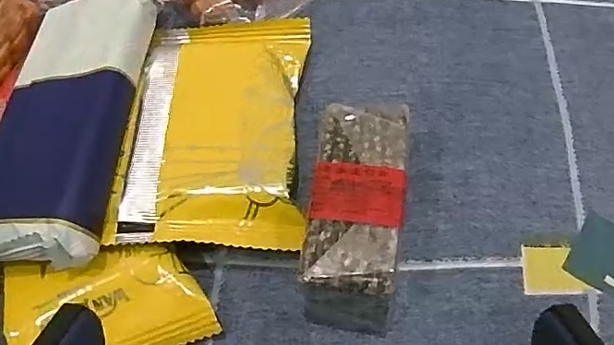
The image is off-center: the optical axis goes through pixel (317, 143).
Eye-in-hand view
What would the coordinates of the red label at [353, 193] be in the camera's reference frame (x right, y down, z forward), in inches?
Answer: (0.4, 0.4, 6.4)
